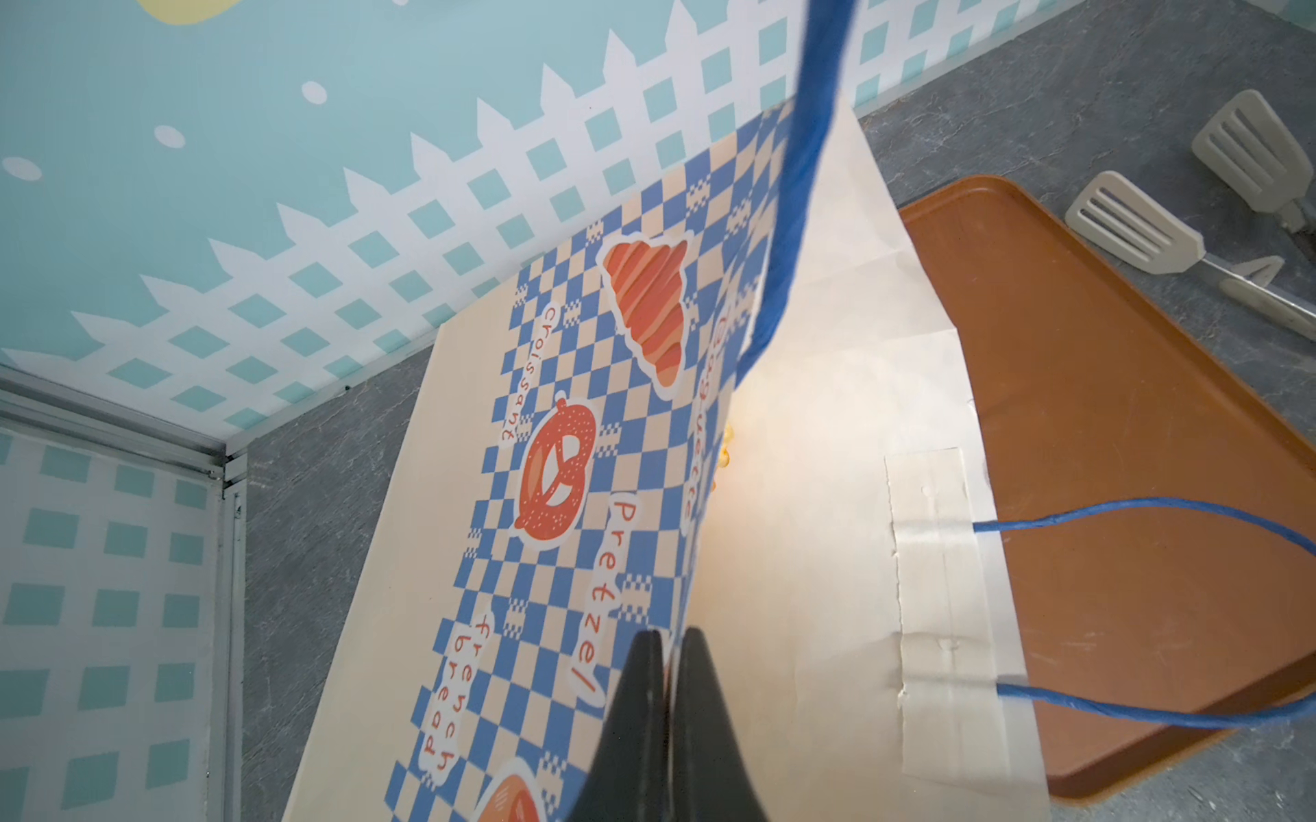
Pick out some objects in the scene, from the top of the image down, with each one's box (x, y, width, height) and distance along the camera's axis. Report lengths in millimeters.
slotted metal spatula: [1065, 171, 251, 170]; 384 mm
brown tray: [901, 177, 415, 624]; 337 mm

